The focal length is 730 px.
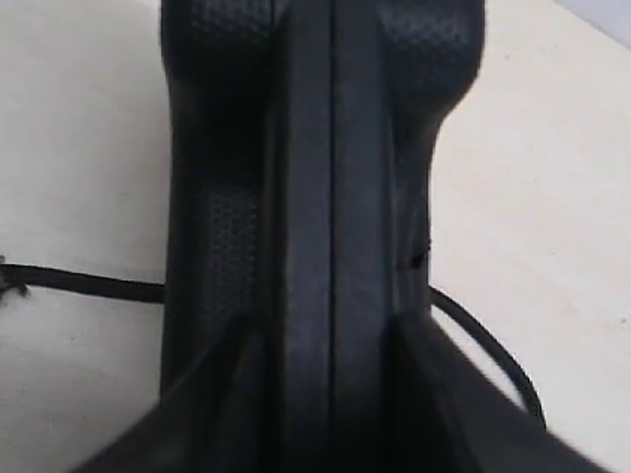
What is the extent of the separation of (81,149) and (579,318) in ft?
0.898

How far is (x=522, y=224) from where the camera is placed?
403 mm

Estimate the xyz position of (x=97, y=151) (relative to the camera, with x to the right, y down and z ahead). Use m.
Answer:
(-0.094, -0.037, 0.316)

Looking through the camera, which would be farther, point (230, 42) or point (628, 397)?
point (628, 397)

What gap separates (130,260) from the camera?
1.031 ft

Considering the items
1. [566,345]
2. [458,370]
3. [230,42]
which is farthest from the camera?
[566,345]

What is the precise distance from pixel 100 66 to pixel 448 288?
20.0 centimetres

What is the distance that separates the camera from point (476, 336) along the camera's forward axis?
378 millimetres

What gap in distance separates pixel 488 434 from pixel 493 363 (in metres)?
0.310

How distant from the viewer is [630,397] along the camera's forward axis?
41.2 cm

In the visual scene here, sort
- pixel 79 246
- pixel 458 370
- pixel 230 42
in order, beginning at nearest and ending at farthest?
1. pixel 458 370
2. pixel 230 42
3. pixel 79 246

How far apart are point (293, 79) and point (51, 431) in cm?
22.6

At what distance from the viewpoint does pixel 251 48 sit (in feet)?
0.391

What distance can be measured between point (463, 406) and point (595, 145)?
1.261 feet

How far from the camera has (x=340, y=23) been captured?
0.118m

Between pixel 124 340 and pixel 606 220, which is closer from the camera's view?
pixel 124 340

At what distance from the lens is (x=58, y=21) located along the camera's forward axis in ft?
1.047

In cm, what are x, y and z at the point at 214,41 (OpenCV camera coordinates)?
(-1.7, -3.2, 11.8)

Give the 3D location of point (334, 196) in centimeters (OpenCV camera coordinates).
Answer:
(0.3, -0.6, 11.3)

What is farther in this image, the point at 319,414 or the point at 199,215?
the point at 199,215

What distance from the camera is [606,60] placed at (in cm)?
45.0

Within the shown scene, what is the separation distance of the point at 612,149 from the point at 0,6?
34.0cm

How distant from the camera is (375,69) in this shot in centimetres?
11.8
